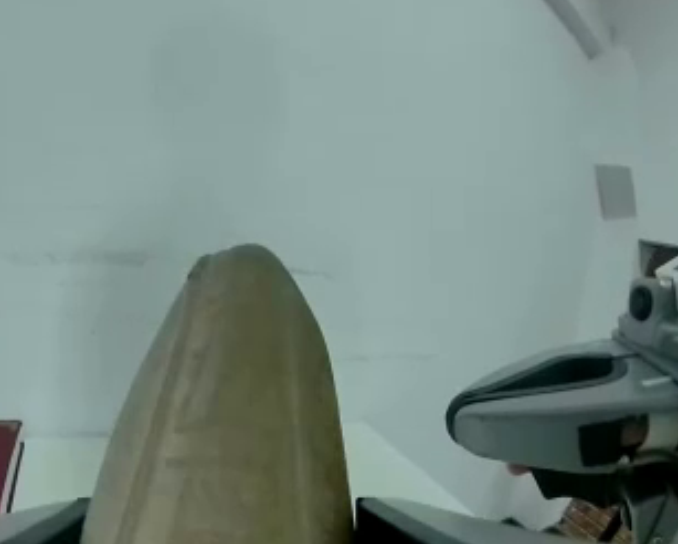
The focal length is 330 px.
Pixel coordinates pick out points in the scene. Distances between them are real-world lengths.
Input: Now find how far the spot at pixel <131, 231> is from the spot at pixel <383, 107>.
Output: approx. 0.48 m
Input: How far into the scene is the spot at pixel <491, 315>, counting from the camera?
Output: approx. 0.88 m
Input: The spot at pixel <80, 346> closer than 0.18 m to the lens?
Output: no
